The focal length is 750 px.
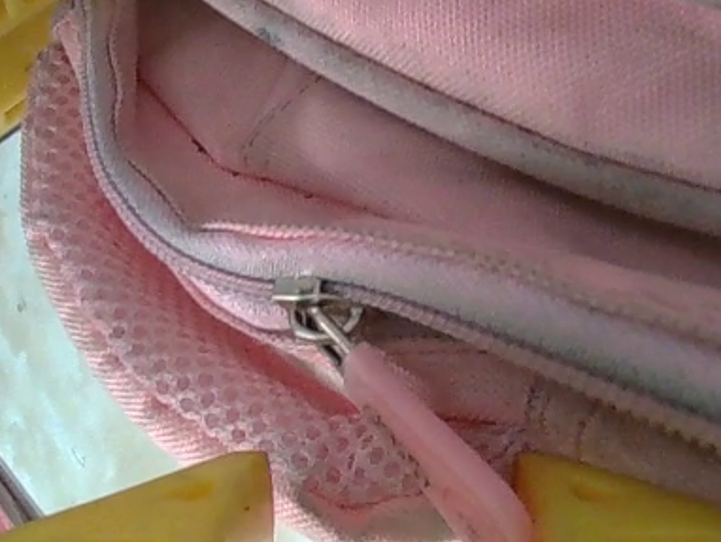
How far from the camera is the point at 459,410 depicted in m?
0.093

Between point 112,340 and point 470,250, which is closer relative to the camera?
point 470,250

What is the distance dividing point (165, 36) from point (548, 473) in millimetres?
99

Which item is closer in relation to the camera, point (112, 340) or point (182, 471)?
point (182, 471)

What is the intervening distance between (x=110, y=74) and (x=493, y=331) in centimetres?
7.8

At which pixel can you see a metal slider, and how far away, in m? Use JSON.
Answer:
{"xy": [310, 306], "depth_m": 0.094}

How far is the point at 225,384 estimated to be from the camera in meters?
0.103

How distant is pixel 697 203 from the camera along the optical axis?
0.079 metres

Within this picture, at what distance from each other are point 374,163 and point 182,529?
0.177 feet

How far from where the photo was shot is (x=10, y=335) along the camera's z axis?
27.1cm

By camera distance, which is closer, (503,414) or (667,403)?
(667,403)

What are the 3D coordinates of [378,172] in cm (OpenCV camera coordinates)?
(0.3, -1.4, 10.4)

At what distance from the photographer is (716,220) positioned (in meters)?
0.079

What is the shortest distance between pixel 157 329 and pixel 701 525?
0.074m

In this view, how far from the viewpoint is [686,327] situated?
0.069 metres

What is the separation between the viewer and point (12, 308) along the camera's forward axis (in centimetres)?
26.8

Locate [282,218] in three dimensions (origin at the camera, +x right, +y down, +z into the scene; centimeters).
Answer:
(-1.1, -0.7, 10.1)

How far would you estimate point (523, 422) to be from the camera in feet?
0.296
